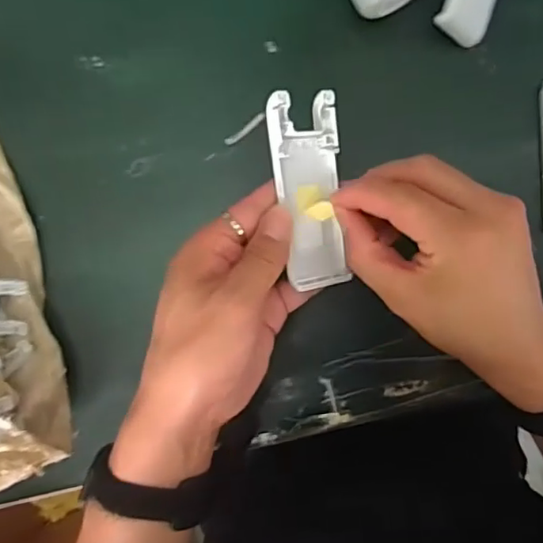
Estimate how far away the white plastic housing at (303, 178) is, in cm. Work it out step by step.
Edges: (286, 90), (304, 291)
True span ≈ 11.2 cm
Span in pixels = √((304 − 286)² + (291 − 90)²) = 202 px
Focal length ≈ 580 px
Distance from the camera = focal length × true span / span in pixels = 580 × 11.2 / 202 = 32.2 cm
